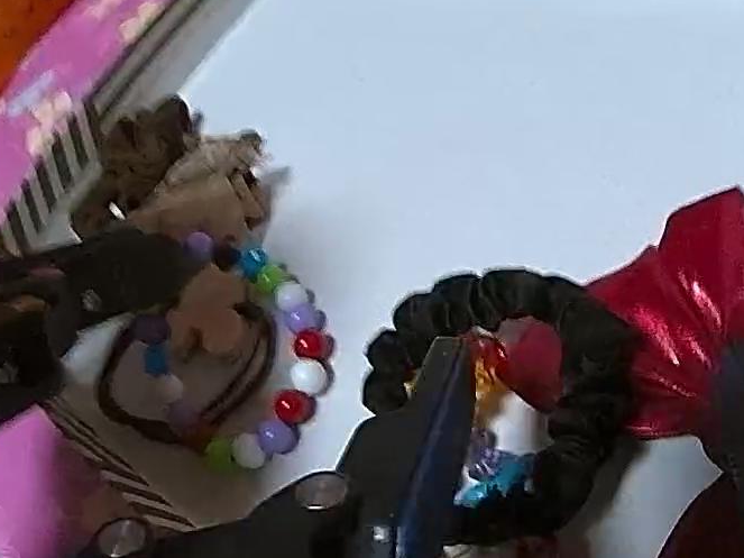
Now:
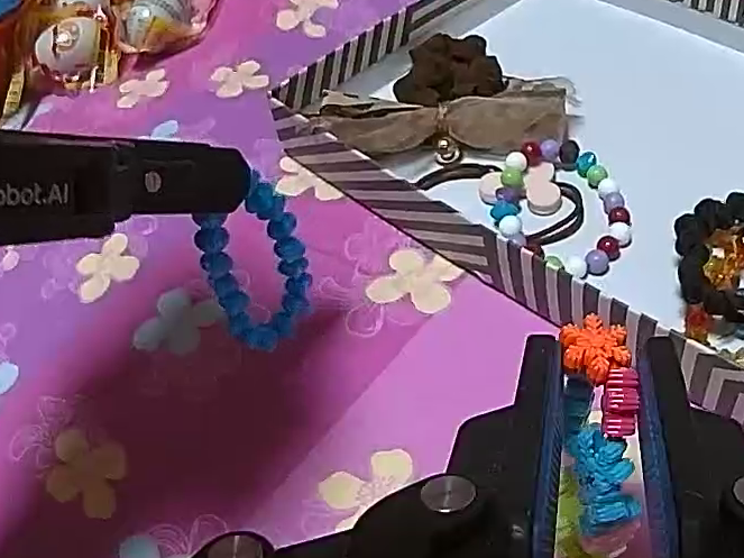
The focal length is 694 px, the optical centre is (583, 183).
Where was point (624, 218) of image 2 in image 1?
[317, 348]
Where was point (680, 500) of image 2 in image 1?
on the gripper
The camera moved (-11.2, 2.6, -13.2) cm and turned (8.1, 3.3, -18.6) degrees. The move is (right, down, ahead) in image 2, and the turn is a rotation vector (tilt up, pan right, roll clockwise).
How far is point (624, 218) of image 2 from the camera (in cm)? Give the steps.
Same point in image 1: (317, 348)
Lens distortion: too large to triangulate
Estimated depth ≈ 29.3 cm
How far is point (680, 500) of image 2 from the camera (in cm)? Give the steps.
Same point in image 1: it moves with the camera, so can't triangulate
Estimated depth ≈ 7.7 cm
